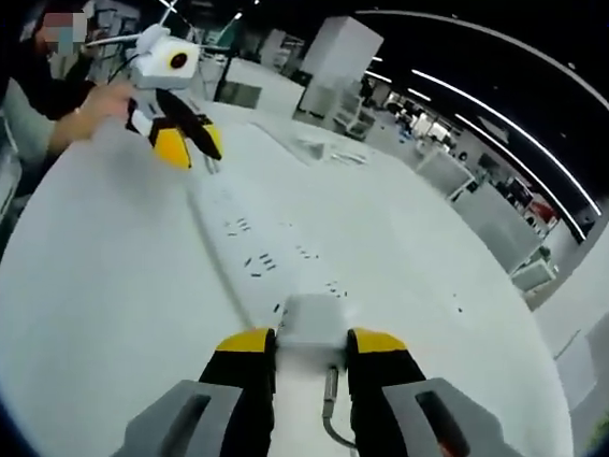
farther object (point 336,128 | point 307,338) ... Point 336,128.
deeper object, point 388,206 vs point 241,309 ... Point 388,206.
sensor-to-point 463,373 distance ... 0.201 m.
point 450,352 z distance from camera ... 0.224 m.
